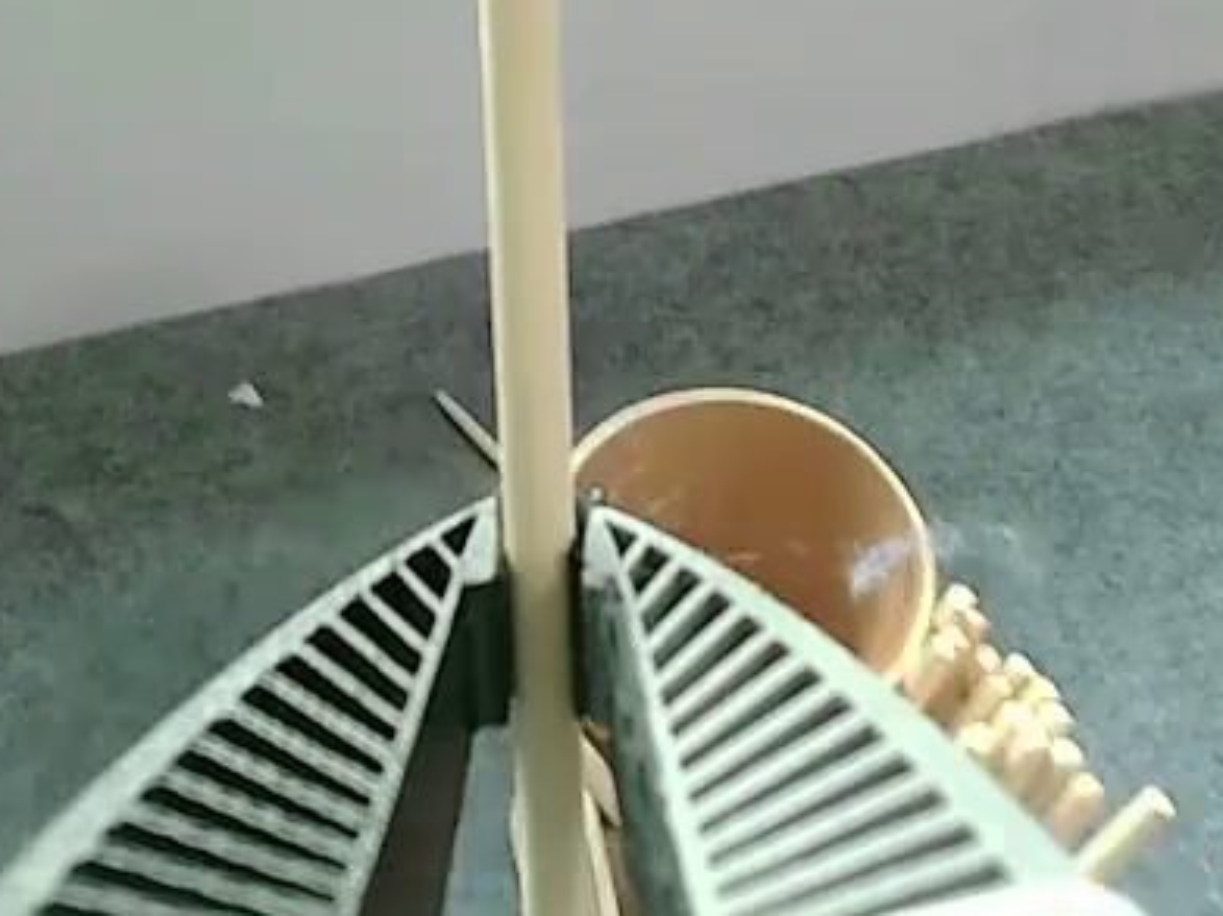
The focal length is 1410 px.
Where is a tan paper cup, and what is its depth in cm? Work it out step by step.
Pixel: (752, 476)
Endpoints: (631, 408), (932, 592)
Apparent span = √((932 - 631)² + (592 - 408)²) = 353 px
Actual span ≈ 6.8 cm
Distance = focal length × actual span / apparent span = 1410 × 6.8 / 353 = 27.2 cm
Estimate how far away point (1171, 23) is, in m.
0.625
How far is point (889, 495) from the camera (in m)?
0.271
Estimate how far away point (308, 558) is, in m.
0.467
